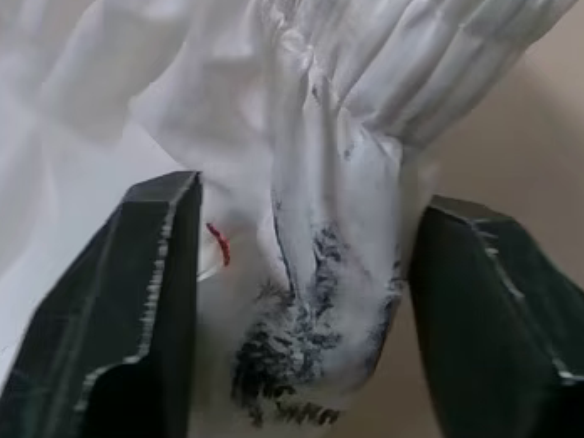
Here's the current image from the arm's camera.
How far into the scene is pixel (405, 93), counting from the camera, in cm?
7.7
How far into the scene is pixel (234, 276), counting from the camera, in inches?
3.6
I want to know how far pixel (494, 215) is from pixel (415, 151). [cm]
1.2
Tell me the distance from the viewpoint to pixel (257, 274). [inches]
3.5
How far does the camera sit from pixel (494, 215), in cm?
7.6
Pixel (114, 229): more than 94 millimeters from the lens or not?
no
